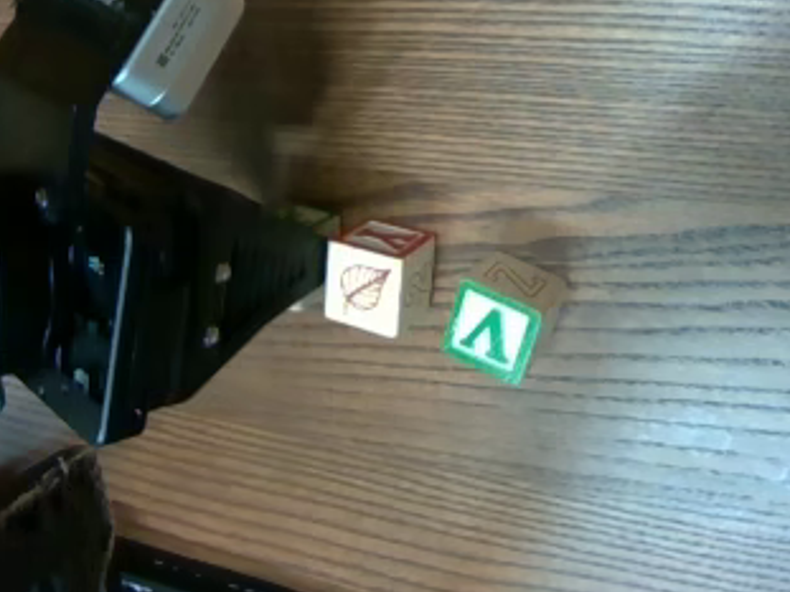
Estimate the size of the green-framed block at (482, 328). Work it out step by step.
Physical size ≈ 2.9 cm
Endpoints: (452, 315), (531, 350)
Size in the image = √((531 - 452)² + (350 - 315)²) = 86 px
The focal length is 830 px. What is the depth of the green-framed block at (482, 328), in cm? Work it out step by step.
Distance from the camera = focal length · physical size / size in the image = 830 · 2.9 / 86 = 28.0 cm
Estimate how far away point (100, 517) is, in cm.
9.4
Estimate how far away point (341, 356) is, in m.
0.341
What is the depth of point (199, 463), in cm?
39.3
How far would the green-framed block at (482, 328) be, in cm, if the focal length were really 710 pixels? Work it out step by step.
Distance from the camera = focal length · physical size / size in the image = 710 · 2.9 / 86 = 23.9 cm
